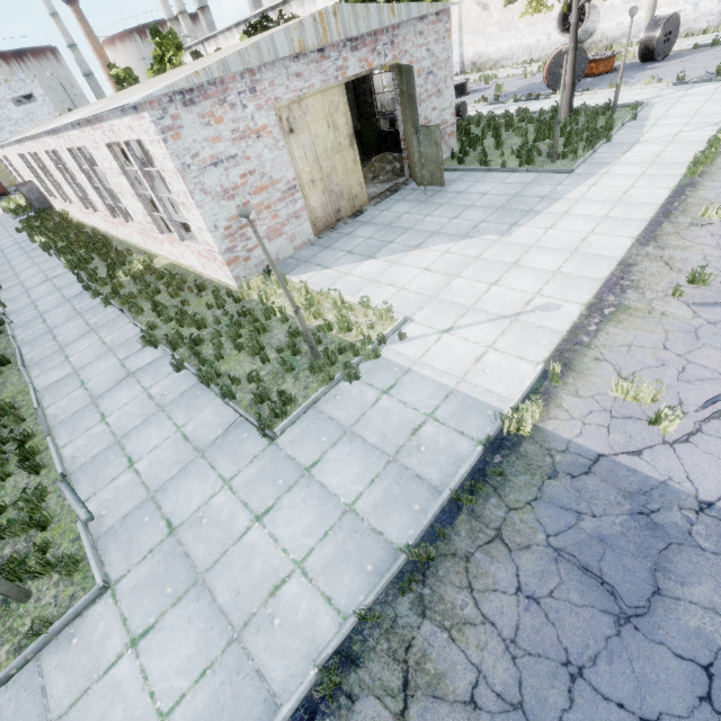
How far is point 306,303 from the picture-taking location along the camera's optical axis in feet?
30.7

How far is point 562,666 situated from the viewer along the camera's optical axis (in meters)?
3.57

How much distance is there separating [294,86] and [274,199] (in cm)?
319

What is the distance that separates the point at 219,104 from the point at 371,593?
1136 cm

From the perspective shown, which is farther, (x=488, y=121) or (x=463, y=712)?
(x=488, y=121)

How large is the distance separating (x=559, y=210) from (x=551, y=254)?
101 inches

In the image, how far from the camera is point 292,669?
13.2ft

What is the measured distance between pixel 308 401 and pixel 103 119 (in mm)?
10895

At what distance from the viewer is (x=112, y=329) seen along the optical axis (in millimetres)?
11352

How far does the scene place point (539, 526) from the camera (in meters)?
4.53

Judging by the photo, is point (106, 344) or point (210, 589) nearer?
point (210, 589)

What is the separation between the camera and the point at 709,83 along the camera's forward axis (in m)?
15.9

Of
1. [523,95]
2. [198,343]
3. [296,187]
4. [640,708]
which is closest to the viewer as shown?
[640,708]

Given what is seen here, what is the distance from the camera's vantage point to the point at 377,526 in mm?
4977

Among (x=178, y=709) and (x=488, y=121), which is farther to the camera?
(x=488, y=121)

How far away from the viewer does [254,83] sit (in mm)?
9789

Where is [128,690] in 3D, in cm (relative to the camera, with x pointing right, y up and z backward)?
(-272, -387, -424)

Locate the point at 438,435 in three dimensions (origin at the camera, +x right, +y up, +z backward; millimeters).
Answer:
(1266, -1211, -5828)

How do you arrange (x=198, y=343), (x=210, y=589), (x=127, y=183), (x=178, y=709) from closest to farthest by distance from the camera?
(x=178, y=709) < (x=210, y=589) < (x=198, y=343) < (x=127, y=183)

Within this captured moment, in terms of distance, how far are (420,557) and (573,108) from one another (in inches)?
806

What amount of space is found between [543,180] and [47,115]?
7228 centimetres

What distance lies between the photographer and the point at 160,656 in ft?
14.5

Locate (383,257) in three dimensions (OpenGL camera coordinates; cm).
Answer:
(69, 308, -1079)
